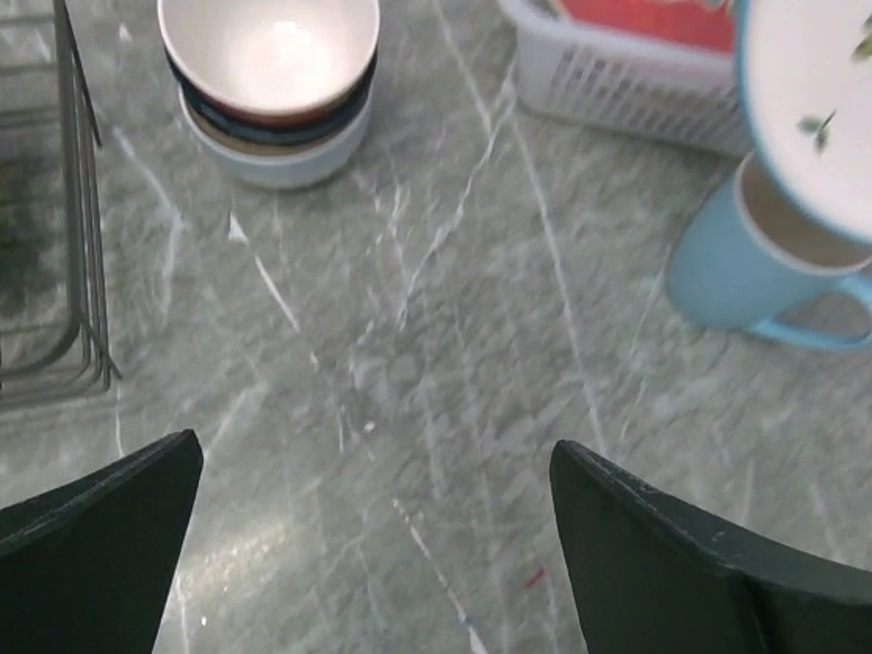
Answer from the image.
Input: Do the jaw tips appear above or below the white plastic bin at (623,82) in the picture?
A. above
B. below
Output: B
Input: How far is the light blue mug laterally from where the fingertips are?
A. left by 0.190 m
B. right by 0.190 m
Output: B
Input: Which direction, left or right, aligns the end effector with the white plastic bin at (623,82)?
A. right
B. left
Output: A
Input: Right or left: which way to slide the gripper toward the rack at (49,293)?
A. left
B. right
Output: A
